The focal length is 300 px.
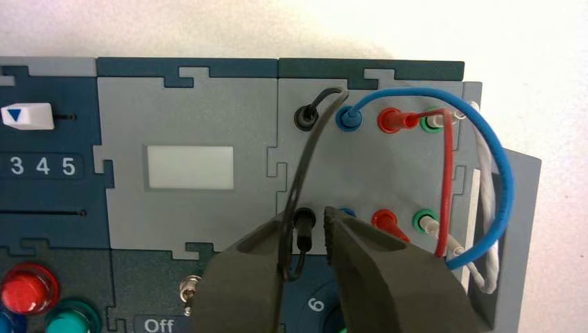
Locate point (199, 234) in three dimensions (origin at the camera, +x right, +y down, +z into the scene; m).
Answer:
(-0.055, 0.041, 0.173)

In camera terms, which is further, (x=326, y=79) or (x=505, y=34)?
(x=505, y=34)

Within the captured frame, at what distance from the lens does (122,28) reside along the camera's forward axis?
0.791 feet

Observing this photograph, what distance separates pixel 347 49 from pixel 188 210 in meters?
0.17

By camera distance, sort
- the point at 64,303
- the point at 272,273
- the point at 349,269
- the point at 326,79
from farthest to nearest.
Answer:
the point at 64,303
the point at 326,79
the point at 349,269
the point at 272,273

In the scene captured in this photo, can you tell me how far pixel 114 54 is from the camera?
24.4 centimetres

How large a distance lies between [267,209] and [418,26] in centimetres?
19.1

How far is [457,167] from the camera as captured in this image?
164mm

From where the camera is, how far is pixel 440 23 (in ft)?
0.77

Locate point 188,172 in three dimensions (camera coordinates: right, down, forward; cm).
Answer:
(-5.9, 0.4, 16.8)

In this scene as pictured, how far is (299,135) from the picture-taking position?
16.3cm

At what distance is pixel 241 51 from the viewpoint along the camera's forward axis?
24.2cm

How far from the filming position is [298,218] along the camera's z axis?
167 millimetres

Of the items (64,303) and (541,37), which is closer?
(64,303)

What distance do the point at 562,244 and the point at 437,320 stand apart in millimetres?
281

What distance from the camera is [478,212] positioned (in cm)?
19.6

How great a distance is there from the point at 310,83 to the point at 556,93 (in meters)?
0.22

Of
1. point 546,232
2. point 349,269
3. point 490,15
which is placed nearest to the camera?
point 349,269

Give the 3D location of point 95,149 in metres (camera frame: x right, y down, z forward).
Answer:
(-0.112, -0.009, 0.167)

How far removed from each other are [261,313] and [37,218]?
0.18m

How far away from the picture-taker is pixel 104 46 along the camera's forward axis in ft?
0.80

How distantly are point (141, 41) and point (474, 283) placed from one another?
1.019 ft

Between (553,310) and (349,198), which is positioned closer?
(349,198)
